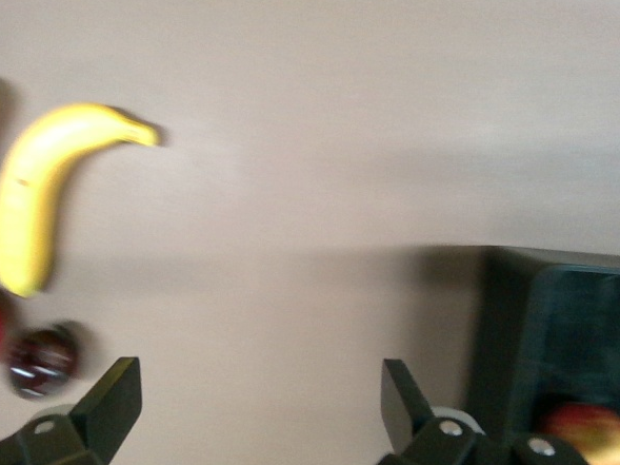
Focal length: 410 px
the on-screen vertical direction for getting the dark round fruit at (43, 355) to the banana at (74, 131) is up
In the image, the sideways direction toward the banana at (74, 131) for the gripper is left.
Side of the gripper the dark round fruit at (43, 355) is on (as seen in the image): left
